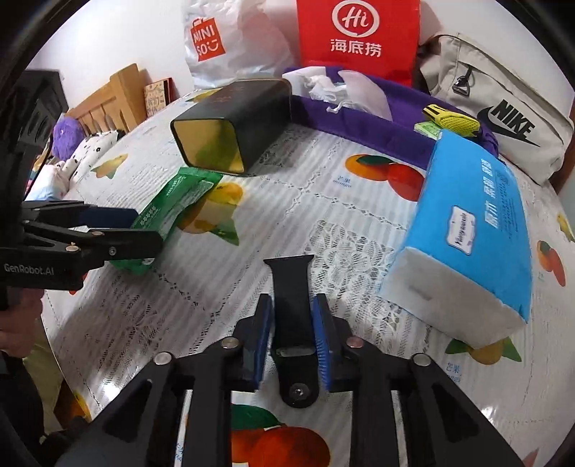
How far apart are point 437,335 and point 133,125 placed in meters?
1.09

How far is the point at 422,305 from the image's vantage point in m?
0.10

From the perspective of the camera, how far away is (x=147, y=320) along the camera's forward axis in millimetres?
122

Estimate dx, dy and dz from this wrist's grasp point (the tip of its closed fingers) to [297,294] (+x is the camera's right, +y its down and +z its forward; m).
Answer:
(0.002, -0.007, 0.001)

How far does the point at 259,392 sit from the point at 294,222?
0.382 ft

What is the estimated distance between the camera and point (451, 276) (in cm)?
7.8

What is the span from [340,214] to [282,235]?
0.05 m

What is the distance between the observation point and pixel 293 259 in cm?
14.6

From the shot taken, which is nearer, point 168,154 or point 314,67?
point 168,154

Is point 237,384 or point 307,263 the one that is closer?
point 237,384

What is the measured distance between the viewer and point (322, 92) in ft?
0.69

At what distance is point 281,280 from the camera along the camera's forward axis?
0.449ft

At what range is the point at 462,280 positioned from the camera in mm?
75

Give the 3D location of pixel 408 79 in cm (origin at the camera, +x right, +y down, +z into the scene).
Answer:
(21.7, -30.7, 28.3)

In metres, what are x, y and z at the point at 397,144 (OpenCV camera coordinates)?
(0.109, -0.104, 0.195)

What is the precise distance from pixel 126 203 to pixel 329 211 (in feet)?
0.70

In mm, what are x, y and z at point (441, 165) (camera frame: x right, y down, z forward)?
(97, -51, 114)

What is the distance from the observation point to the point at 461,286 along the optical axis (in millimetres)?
77

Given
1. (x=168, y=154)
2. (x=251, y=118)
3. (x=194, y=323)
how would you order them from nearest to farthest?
(x=194, y=323), (x=251, y=118), (x=168, y=154)

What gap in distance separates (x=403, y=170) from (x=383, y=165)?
0.02 m

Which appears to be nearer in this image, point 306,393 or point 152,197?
point 306,393

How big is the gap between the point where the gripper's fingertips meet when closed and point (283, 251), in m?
0.04

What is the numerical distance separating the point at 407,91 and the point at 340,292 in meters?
0.37

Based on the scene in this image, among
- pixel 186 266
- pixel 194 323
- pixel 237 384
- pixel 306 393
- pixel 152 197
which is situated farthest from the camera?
pixel 152 197

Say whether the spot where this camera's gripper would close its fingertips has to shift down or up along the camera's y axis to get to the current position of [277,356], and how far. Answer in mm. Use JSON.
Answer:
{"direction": "down", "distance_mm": 25}

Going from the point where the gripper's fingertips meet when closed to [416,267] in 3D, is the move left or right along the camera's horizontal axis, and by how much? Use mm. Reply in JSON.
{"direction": "right", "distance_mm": 56}

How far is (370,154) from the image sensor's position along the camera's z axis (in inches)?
8.25
